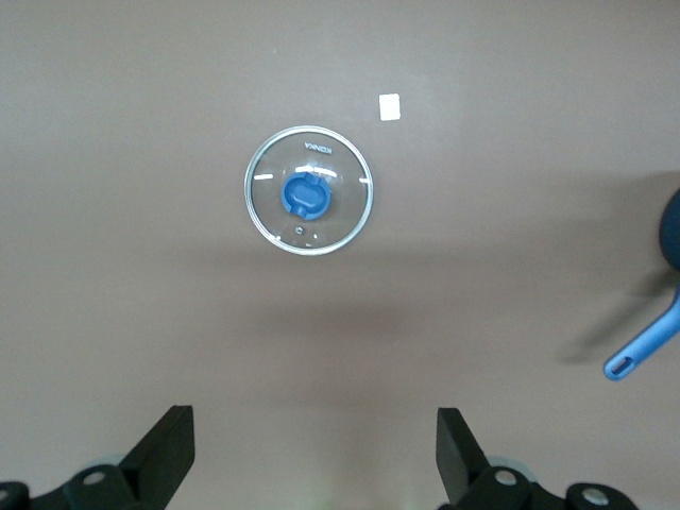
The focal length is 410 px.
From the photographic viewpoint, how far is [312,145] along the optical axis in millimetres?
542

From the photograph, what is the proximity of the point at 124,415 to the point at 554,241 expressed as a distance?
68.8 cm

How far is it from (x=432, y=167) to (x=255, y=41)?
0.277m

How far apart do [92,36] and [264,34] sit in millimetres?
217

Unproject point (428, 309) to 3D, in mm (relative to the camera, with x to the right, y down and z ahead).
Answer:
(122, 72, 590)

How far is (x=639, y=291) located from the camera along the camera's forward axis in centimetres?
58.1

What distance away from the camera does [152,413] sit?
632 millimetres

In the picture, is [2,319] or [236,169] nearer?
[236,169]

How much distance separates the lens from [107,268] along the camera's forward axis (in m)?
0.582

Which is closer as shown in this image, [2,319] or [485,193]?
[485,193]

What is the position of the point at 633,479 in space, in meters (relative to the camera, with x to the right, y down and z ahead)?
(0.459, 0.348, 0.647)

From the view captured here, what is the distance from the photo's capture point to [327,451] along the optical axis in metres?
0.643

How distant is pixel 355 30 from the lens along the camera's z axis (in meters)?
0.511

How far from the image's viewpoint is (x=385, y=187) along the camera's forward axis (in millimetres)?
554

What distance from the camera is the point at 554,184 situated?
1.804ft

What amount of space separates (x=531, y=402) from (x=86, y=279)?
68.1cm

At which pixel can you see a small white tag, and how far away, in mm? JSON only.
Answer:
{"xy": [390, 106], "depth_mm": 531}

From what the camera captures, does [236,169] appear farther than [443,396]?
No
